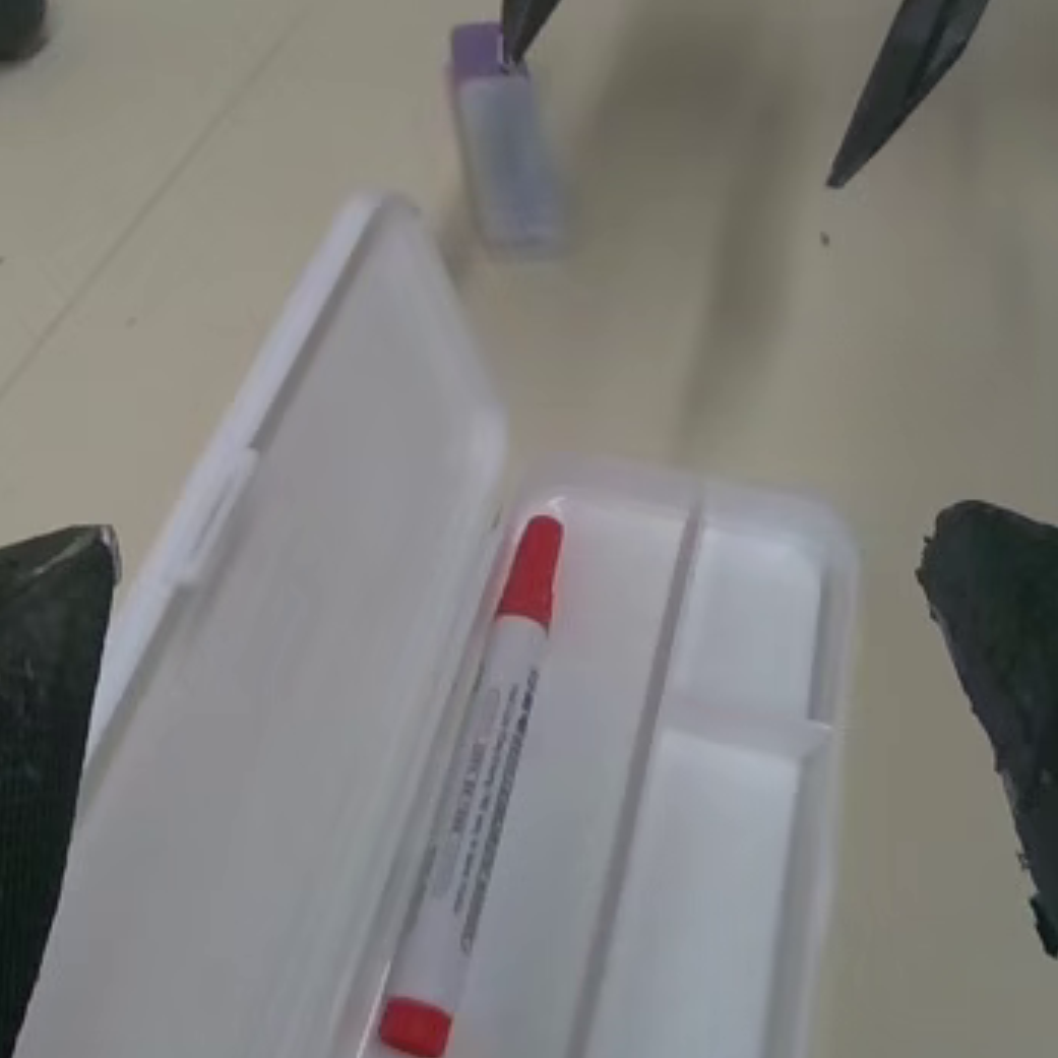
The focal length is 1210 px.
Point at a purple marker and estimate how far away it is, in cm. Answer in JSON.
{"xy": [510, 144], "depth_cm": 40.0}
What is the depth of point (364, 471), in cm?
24.8
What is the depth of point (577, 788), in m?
0.26
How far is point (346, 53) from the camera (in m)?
0.45
